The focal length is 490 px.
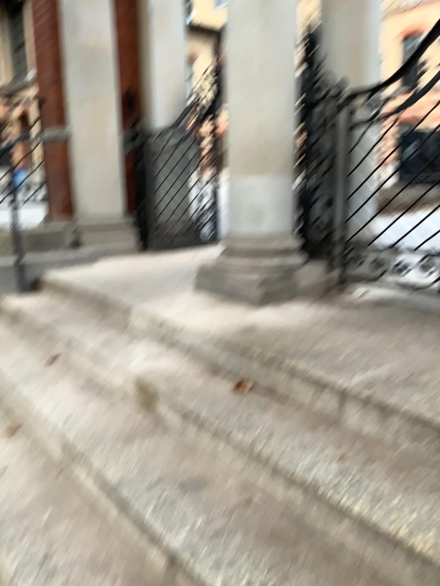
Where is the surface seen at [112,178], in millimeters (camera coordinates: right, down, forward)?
(-964, -977, 4410)

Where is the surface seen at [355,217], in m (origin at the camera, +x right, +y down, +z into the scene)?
(0.76, -0.39, 2.72)

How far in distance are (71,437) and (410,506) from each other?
1228 millimetres

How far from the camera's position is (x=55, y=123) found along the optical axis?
431cm

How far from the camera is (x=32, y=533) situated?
1.55m

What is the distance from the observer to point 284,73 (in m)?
2.52

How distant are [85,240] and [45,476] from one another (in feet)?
9.03

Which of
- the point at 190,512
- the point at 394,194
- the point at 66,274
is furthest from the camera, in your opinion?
the point at 66,274

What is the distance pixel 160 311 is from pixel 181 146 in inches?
101

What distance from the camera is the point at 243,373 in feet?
6.44

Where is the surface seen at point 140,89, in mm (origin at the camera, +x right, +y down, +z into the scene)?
(-745, -1857, 4590)

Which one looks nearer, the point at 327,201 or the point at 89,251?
the point at 327,201

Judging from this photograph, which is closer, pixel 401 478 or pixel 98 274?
pixel 401 478

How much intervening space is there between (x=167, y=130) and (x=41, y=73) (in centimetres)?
119

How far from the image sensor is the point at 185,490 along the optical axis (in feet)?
5.02

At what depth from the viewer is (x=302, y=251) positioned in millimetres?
2977

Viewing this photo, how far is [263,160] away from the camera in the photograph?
8.45ft

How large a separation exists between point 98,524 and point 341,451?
2.67 ft

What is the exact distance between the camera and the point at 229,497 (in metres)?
1.49

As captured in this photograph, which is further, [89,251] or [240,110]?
[89,251]

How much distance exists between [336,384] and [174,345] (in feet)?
3.09

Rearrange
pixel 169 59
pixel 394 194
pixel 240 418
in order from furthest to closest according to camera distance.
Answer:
pixel 169 59 > pixel 394 194 > pixel 240 418

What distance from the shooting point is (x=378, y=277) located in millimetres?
2719
